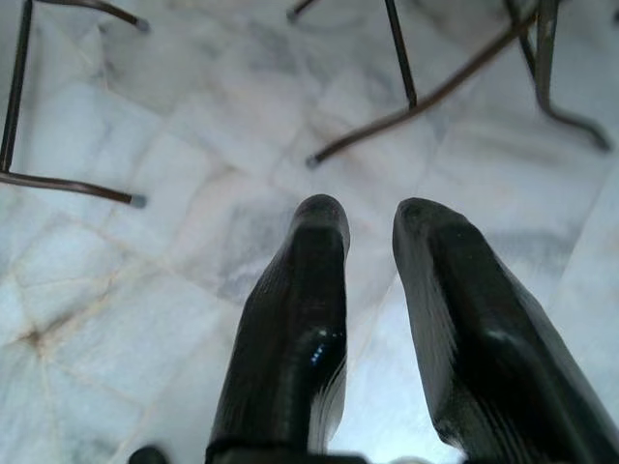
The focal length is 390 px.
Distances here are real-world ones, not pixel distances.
Prompt: How much is the distance from the spot at (114, 377) to the spot at (120, 62)?
Response: 70.6 cm or so.

Prompt: In three-dimensional space, how far apart are the spot at (545, 283) and the spot at (229, 41)?
Response: They're about 87.6 cm apart.

Prompt: the depth at the spot at (545, 283)?
Response: Its depth is about 74.8 cm.

Prompt: Report the depth value at the spot at (120, 62).
Response: Looks like 92.2 cm.

Prompt: Is the spot at (428, 17) in front of the spot at (114, 377), as seen from the camera? (Y/N)
Response: N

Prompt: What distance is the spot at (31, 64) from the camera at?
Response: Roughly 91.9 cm from the viewpoint.

